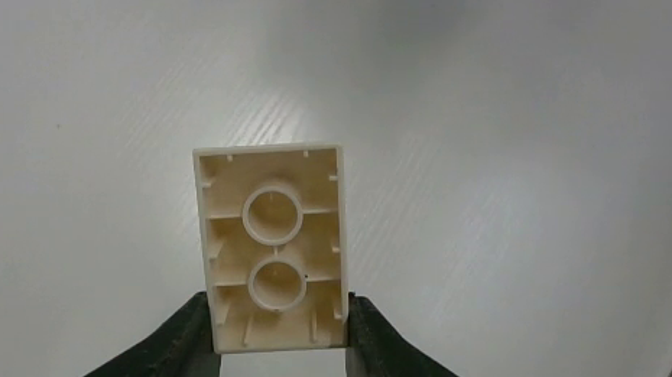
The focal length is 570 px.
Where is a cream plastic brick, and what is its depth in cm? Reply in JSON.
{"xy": [269, 200], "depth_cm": 12.2}
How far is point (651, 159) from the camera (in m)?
0.391
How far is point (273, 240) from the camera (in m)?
0.121
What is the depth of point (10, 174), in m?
0.304
